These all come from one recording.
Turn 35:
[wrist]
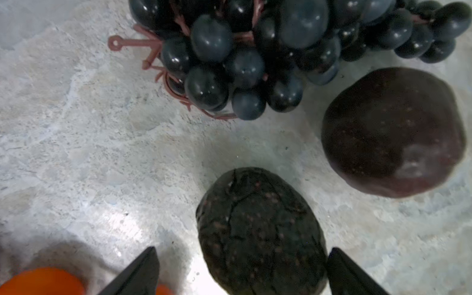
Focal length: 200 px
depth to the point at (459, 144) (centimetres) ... 7.9
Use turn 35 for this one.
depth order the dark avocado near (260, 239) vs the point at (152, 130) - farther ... point at (152, 130)
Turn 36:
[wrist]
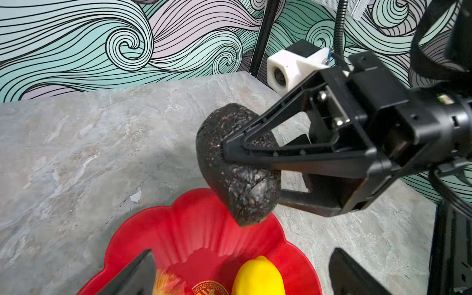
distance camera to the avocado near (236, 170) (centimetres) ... 12.5
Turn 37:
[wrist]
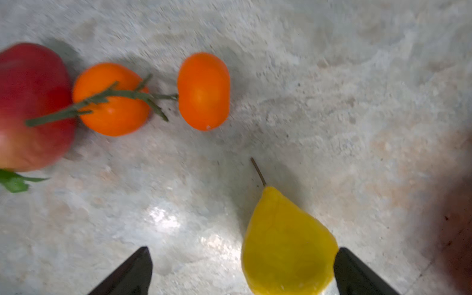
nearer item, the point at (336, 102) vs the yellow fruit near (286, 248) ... yellow fruit near (286, 248)
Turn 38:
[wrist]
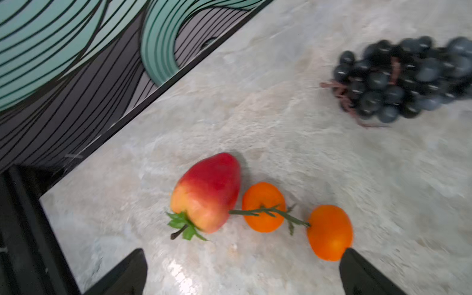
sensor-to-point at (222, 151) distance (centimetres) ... 23.7
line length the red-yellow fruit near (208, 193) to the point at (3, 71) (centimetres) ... 22.8
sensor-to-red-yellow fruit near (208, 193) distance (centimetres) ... 17.5
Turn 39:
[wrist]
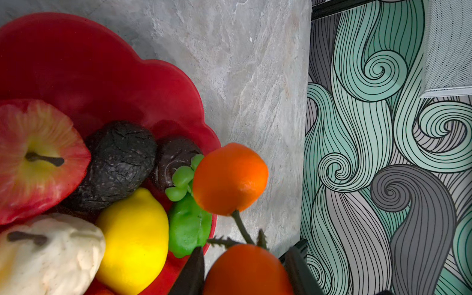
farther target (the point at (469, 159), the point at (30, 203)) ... point at (469, 159)
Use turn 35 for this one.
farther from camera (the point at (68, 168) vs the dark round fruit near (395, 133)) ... point at (68, 168)
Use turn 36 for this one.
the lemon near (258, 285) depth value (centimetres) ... 21.8
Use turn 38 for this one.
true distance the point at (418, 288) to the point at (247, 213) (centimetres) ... 16.4
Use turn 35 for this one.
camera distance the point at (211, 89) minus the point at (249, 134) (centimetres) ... -4.3
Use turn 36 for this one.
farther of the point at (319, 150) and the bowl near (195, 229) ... bowl near (195, 229)
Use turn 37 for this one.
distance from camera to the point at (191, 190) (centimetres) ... 15.2
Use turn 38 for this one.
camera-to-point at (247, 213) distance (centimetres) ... 17.2
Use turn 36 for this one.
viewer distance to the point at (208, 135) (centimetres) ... 13.8
